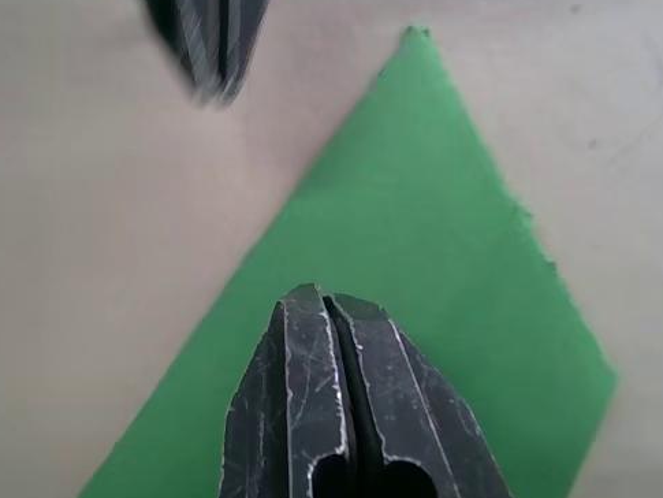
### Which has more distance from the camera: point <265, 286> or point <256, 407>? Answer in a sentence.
I think point <265, 286>.

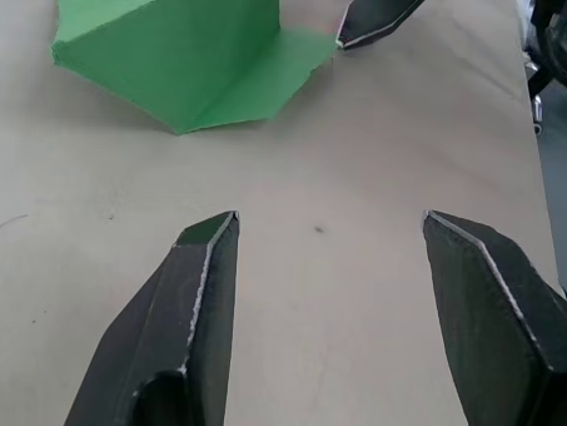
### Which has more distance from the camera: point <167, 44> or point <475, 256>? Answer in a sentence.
I think point <167, 44>.

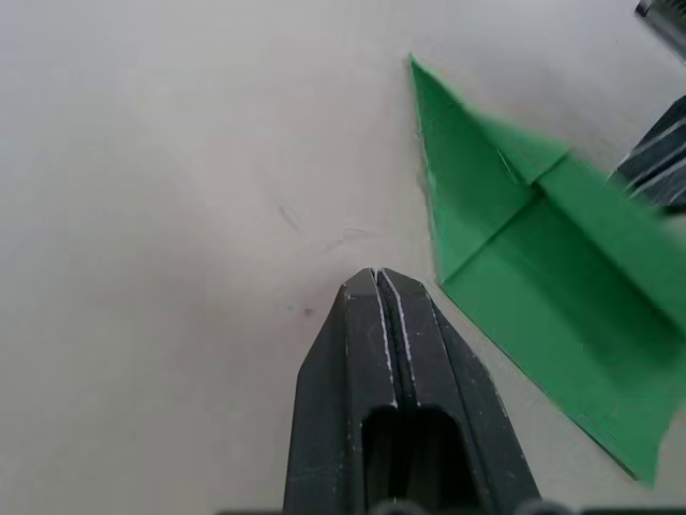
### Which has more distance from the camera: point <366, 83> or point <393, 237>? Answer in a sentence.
I think point <366, 83>.

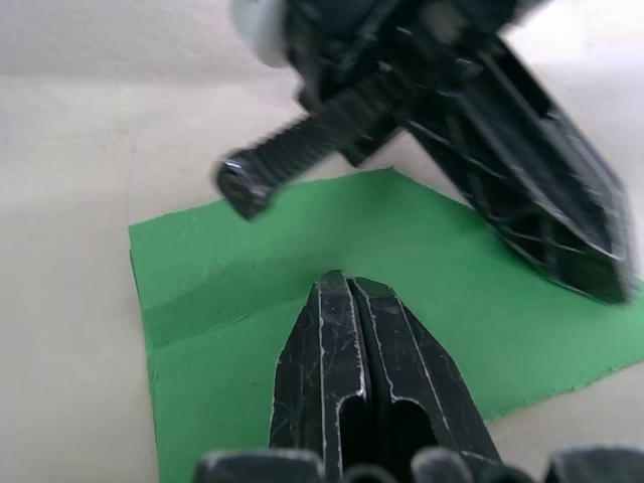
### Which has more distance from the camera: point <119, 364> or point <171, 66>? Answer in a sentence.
I think point <171, 66>.

